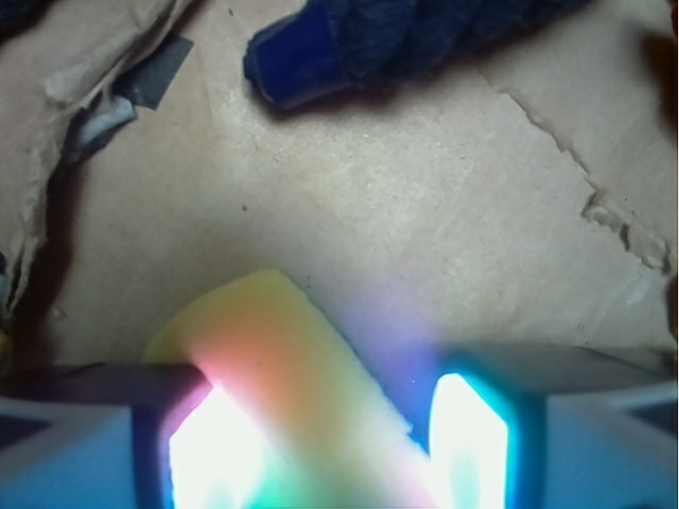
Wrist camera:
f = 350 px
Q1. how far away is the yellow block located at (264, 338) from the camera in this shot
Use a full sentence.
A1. The yellow block located at (264, 338) sits 7.0 centimeters from the camera.

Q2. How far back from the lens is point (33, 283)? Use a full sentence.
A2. Along the camera's viewing axis, point (33, 283) is 7.1 centimeters out.

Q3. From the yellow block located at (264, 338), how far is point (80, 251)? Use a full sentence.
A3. The yellow block located at (264, 338) and point (80, 251) are 4.3 centimeters apart.

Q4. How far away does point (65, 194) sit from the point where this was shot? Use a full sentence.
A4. The depth of point (65, 194) is 7.0 centimeters.

